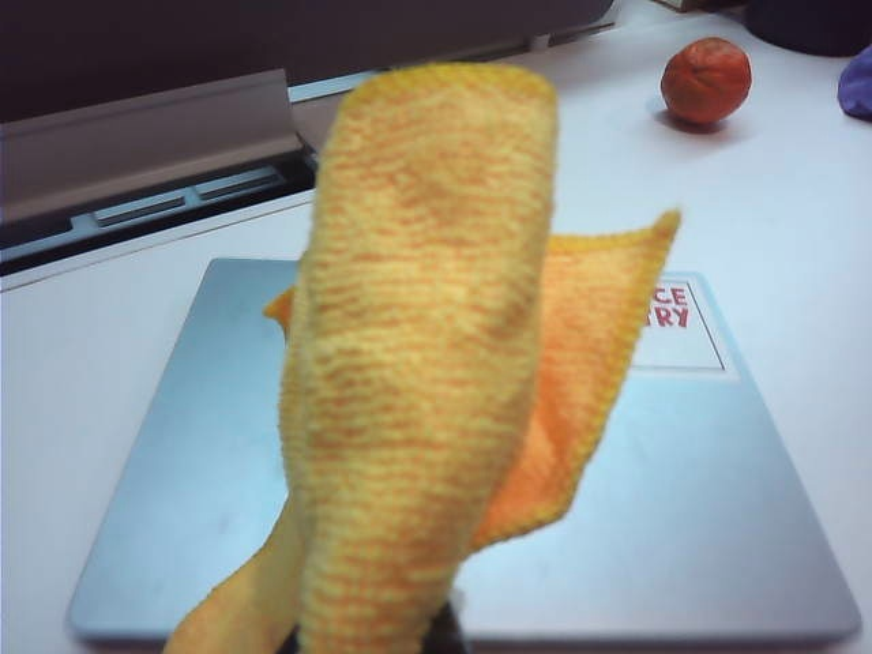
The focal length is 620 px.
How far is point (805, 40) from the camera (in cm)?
75.4
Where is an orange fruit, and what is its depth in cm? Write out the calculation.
Location: (706, 78)
Opposite edges: (692, 44), (721, 117)
Size in the image = sqrt((721 - 692)**2 + (117 - 44)**2) = 79 px
True size ~ 7.1 cm
Distance = focal length * true size / size in the image = 620 * 7.1 / 79 = 55.7 cm
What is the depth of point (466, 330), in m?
0.077
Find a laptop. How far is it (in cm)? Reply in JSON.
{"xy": [688, 541], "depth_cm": 27.6}
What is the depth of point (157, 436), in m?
0.301
